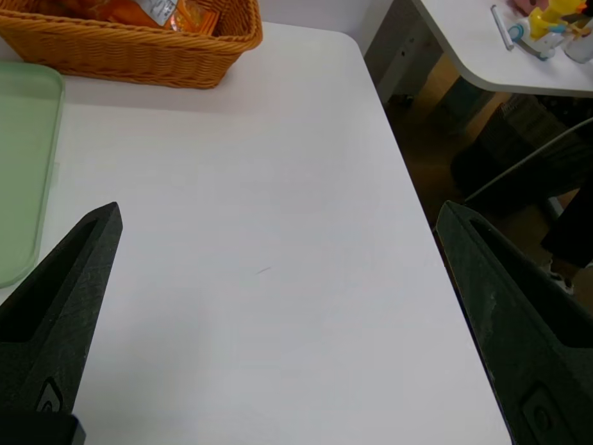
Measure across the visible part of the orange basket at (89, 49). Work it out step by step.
Real size ~ 25.5 cm
Edge pixels: (8, 44), (258, 44)
Size in pixels = 258 - 8 = 250 px
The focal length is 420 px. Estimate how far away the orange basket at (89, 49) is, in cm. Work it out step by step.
Distance = focal length * real size / size in pixels = 420 * 25.5 / 250 = 42.8 cm
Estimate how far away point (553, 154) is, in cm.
134.5
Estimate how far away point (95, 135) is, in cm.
43.5
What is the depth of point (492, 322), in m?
0.090
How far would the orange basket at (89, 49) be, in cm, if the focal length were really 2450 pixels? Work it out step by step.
Distance = focal length * real size / size in pixels = 2450 * 25.5 / 250 = 249.9 cm
